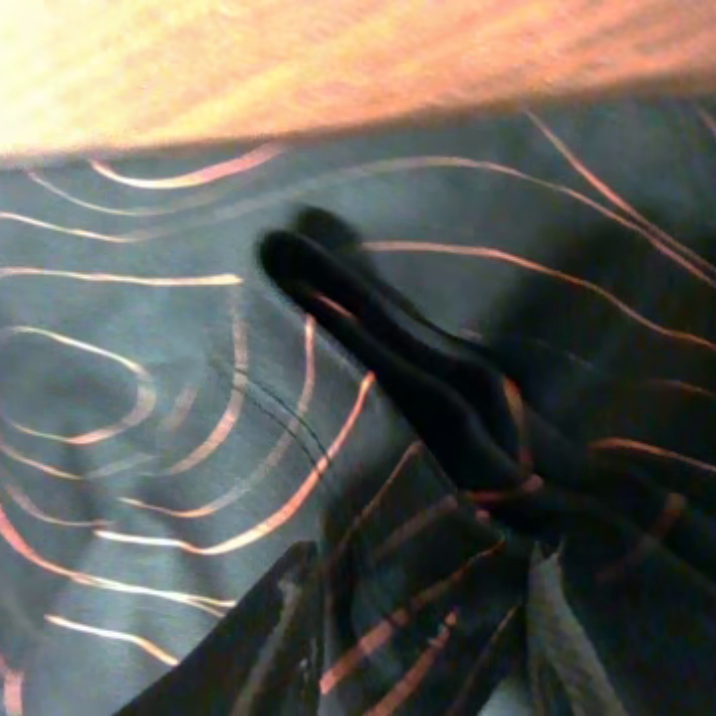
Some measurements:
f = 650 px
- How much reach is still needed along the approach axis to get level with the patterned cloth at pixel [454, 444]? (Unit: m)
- 0.024 meters more.
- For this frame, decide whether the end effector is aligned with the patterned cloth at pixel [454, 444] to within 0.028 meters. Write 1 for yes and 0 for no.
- 1
